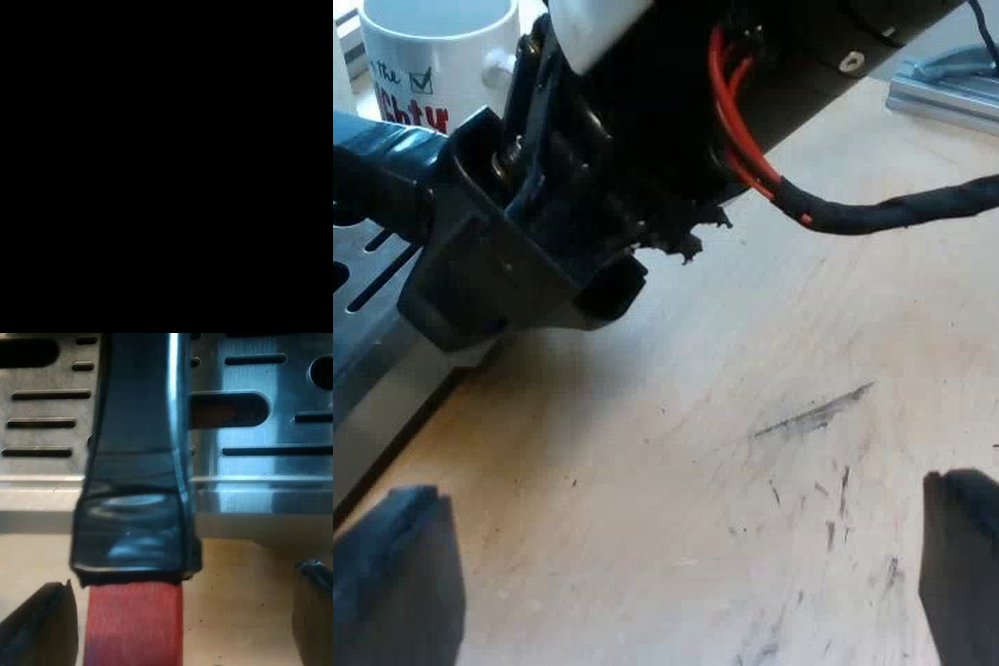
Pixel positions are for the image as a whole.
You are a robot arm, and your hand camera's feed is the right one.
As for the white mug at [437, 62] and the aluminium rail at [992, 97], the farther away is the aluminium rail.
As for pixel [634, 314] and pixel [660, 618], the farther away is pixel [634, 314].
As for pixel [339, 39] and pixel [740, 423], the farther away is pixel [339, 39].
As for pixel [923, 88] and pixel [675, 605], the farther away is pixel [923, 88].
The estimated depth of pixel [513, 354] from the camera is 16 inches.
